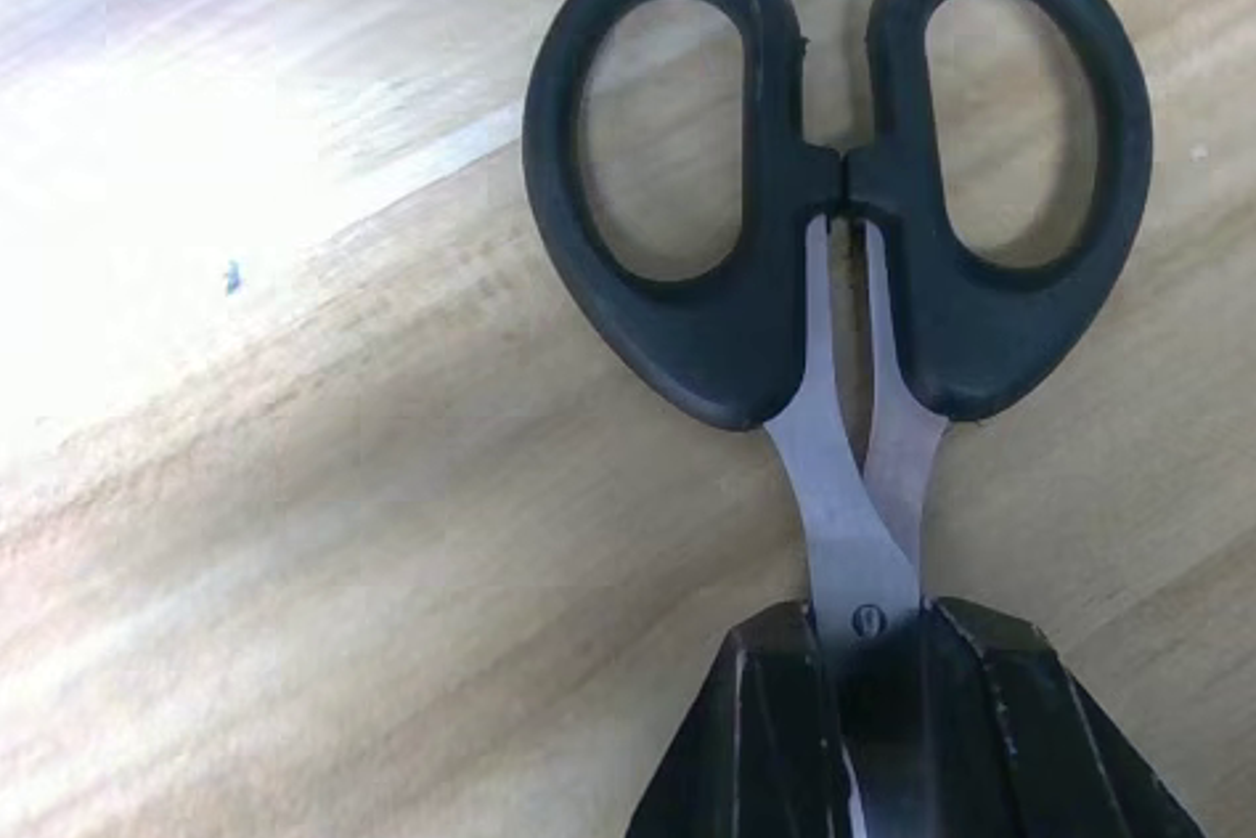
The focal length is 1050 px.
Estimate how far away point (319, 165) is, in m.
0.112
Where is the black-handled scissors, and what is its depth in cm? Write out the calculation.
Position in the image: (727, 343)
Opposite edges: (648, 381), (1136, 61)
Apparent span = √((1136 - 648)² + (381 - 61)²) = 584 px
Actual span ≈ 6.5 cm
Distance = focal length · actual span / apparent span = 1050 · 6.5 / 584 = 11.7 cm
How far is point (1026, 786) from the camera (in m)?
0.071
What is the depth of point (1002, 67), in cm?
11.7
